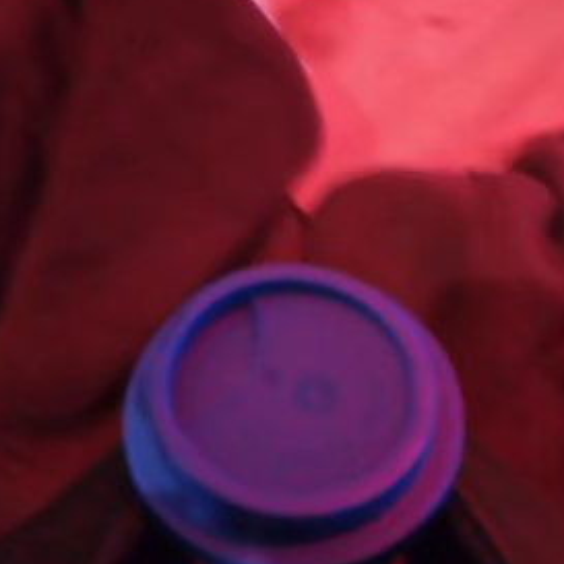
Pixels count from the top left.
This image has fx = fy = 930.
- Depth of the dark blue coffee capsule located at (294, 416) from the viewer?
- about 9.0 cm
- Planning a pinch grasp on the dark blue coffee capsule located at (294, 416): how wide is it?
- about 3.2 cm
